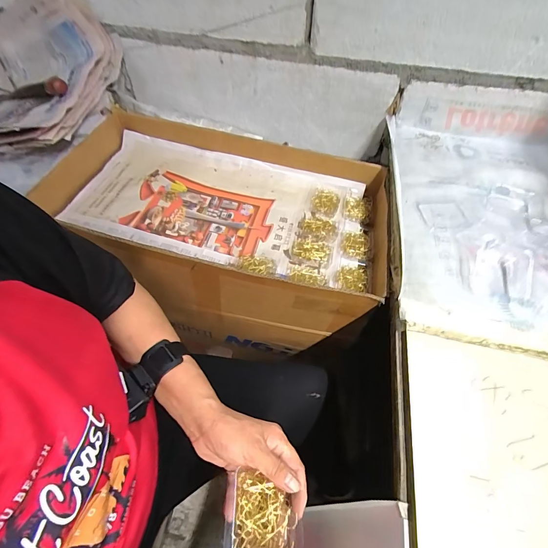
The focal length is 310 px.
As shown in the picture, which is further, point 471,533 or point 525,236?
point 525,236

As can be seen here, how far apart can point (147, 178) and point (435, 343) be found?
1.961 feet

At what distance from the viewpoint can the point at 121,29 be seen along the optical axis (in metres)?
0.645

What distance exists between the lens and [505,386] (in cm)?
36.1

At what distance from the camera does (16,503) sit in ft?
0.671

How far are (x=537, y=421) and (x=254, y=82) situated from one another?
73.6cm

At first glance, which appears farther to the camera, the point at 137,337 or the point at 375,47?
the point at 375,47

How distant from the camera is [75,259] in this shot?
30.7 centimetres

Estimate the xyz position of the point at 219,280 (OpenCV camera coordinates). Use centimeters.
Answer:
(-8.6, 1.0, 48.8)

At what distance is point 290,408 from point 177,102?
0.707 m

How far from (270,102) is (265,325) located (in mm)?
489

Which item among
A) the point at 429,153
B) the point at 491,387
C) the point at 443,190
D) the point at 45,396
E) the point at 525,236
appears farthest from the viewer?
the point at 429,153

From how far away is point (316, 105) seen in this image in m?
0.683

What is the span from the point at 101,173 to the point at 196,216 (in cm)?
23.4

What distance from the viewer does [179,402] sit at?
1.126 feet

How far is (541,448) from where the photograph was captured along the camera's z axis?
0.324m

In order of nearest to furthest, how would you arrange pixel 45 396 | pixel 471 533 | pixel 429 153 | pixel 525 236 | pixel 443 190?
pixel 45 396 → pixel 471 533 → pixel 525 236 → pixel 443 190 → pixel 429 153

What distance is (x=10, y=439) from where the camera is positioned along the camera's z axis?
0.682 feet

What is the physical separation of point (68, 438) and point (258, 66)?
2.288ft

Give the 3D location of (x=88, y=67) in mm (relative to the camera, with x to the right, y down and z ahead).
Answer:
(-376, -419, 635)

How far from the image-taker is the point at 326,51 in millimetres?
599

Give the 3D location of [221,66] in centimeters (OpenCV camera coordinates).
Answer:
(-11.1, -44.0, 66.3)

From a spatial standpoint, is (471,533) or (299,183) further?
(299,183)
